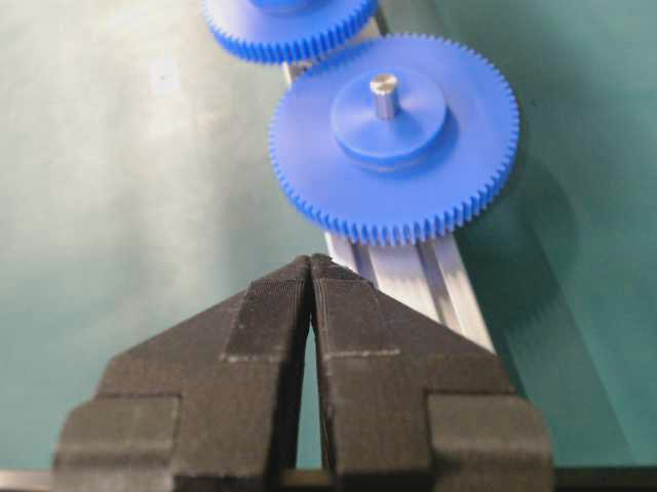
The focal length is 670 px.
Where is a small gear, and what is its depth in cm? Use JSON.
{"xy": [263, 31], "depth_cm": 34.5}
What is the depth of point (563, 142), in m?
0.356
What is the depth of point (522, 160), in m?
0.355
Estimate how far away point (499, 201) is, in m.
0.346
